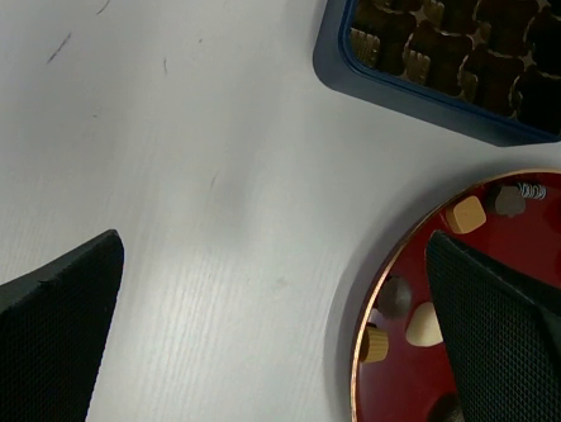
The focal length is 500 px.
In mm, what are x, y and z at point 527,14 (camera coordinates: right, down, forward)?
(174, -138, 339)

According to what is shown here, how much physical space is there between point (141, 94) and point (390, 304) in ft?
0.717

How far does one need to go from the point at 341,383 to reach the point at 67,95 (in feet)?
0.892

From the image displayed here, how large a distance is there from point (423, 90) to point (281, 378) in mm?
217

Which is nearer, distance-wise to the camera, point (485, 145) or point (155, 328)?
point (155, 328)

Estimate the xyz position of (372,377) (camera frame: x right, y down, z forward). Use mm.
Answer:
(67, 120, 367)

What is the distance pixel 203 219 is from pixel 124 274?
0.201 feet

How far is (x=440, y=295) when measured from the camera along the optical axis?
0.459ft

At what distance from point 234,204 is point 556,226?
0.261m

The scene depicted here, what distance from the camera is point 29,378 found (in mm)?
96

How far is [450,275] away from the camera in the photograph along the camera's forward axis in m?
0.132

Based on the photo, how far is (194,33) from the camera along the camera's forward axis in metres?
0.326

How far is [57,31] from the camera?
0.306 meters

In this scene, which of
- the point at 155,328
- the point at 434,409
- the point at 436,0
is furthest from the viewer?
the point at 434,409

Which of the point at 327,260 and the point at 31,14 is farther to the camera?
the point at 327,260

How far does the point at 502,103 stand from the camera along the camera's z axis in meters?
0.347

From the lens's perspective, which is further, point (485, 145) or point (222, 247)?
point (485, 145)

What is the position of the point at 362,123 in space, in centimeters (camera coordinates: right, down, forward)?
(6.0, -6.3, 35.7)

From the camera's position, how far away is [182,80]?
0.326 m

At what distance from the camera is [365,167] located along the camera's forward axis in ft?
1.181

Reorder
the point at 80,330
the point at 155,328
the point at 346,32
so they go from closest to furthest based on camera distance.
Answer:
the point at 80,330, the point at 346,32, the point at 155,328

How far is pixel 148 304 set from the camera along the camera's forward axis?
0.330 m

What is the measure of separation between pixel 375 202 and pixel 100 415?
234mm
